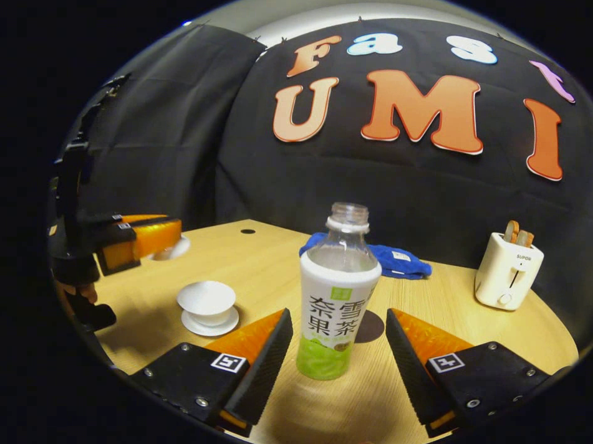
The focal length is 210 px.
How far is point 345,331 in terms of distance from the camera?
0.124 meters

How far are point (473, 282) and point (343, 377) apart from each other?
463 millimetres

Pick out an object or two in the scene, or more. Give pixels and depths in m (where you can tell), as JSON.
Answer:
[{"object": "teacup", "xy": [207, 299]}, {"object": "bench", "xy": [486, 334], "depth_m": 0.167}, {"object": "water bottle", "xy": [336, 302]}]

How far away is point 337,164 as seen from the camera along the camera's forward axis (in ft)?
1.960

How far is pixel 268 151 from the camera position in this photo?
77.3 cm

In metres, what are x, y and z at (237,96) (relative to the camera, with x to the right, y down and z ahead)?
(-0.390, -0.811, 0.907)

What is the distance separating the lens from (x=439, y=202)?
17.03 inches

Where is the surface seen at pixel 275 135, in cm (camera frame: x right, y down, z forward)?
(-9.9, -39.6, 74.3)

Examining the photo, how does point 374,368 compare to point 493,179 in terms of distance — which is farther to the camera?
point 493,179

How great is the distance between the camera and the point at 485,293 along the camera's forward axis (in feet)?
0.806

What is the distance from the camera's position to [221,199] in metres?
1.011

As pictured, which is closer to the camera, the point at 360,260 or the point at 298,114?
the point at 360,260

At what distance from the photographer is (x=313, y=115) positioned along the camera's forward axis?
0.623 metres

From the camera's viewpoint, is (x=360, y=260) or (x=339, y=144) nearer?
(x=360, y=260)

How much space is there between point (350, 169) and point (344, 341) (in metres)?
0.550

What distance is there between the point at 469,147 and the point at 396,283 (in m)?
0.447

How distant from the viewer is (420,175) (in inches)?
17.70

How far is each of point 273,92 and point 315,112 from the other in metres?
0.333
